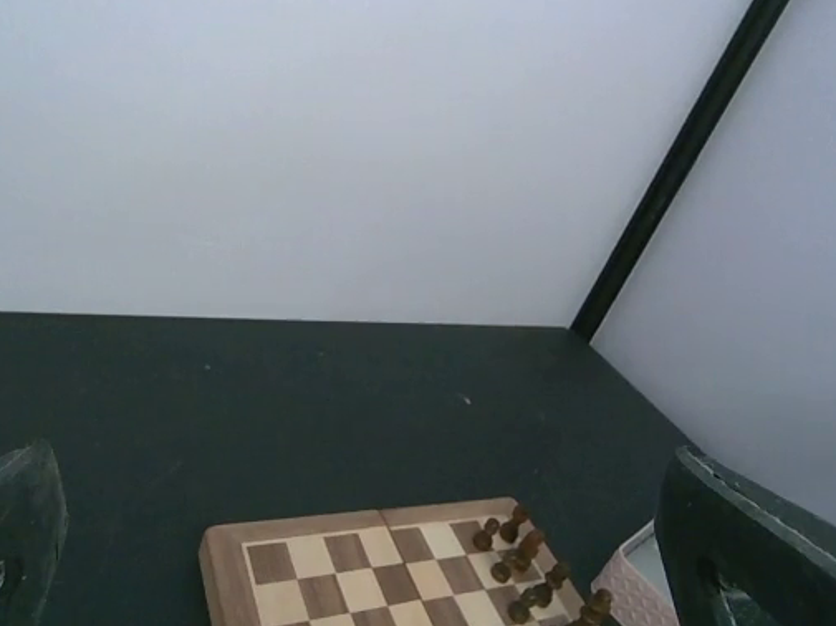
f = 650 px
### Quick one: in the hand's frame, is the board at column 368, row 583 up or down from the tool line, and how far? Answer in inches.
Move 13.2 in down.

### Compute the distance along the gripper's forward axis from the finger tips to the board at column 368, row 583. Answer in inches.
9.8 in from the fingertips.

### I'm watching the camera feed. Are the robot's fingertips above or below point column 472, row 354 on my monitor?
The robot's fingertips appear below point column 472, row 354 in the picture.

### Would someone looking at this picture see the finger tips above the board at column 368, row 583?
Yes.

